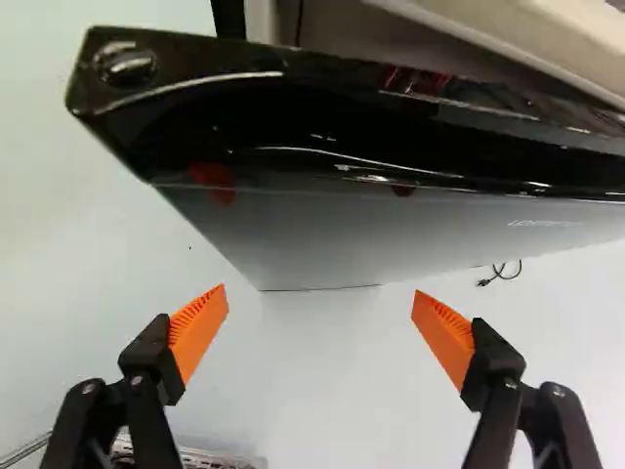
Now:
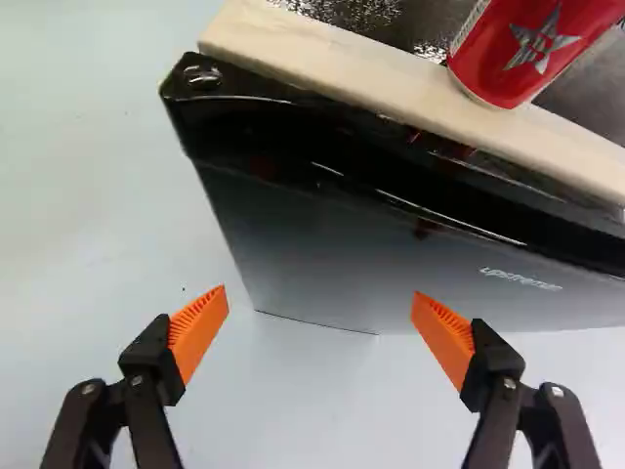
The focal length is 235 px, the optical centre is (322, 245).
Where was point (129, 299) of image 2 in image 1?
[136, 260]
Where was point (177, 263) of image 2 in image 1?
[179, 223]
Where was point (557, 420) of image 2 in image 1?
on the gripper
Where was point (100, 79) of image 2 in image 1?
[77, 35]
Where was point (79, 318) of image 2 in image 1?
[90, 279]
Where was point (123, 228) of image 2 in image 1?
[121, 190]
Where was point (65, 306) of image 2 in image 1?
[75, 269]
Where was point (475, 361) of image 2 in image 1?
on the gripper
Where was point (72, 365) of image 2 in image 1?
[89, 323]
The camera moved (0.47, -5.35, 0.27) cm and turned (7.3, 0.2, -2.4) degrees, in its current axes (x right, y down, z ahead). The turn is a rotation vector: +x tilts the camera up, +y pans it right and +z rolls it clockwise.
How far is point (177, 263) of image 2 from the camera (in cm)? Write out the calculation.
Same point in image 1: (179, 223)
Lens distortion: small
With the camera's turn undone = (179, 223) rotated by (-7.3, -0.2, 2.4) degrees = (179, 247)
Parallax in y = 247 - 263 = -16 px
Pixels from centre = 247 - 245 = 2 px
Depth = (focal length × move down - pixels from centre × move ahead) / parallax = (235 × (-5.35) - 2 × 0.27) / (-16) = (-1257.25 - 0.54) / (-16) = -1257.79 / (-16) = 78.6 cm
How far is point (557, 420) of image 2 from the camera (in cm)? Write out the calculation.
Same point in image 1: it moves with the camera, so can't triangulate
Depth ≈ 8.8 cm
